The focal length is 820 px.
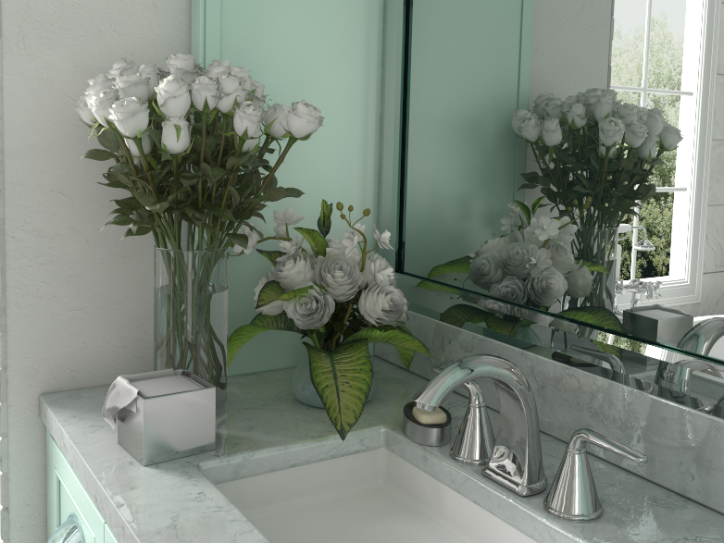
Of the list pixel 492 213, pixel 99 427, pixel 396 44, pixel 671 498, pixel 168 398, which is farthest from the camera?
pixel 396 44

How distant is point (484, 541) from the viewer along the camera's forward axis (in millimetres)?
1257

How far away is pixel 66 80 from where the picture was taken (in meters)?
1.54

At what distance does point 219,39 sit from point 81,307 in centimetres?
59

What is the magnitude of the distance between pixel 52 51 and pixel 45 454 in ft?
2.52

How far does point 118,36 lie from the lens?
157 centimetres

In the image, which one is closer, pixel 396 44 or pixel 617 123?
pixel 617 123

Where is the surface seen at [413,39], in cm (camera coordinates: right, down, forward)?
(11, -50, 173)

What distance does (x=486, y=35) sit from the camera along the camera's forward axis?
1.52 meters

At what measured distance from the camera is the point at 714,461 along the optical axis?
1.15 metres

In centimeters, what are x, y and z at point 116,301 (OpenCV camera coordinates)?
(-49, 6, 166)

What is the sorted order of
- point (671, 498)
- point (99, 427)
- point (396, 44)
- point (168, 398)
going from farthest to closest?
point (396, 44) → point (99, 427) → point (168, 398) → point (671, 498)

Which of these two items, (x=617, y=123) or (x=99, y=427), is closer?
(x=617, y=123)

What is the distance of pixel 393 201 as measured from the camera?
181 centimetres

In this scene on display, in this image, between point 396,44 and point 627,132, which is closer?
point 627,132

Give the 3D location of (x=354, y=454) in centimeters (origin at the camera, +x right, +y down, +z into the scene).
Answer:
(-1, 32, 146)

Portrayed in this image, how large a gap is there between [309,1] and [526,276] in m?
0.74

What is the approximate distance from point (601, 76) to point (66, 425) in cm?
108

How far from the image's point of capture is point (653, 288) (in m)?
1.23

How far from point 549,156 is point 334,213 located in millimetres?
568

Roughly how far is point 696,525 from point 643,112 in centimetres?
60

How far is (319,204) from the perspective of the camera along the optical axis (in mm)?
1793

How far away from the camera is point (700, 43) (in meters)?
1.13
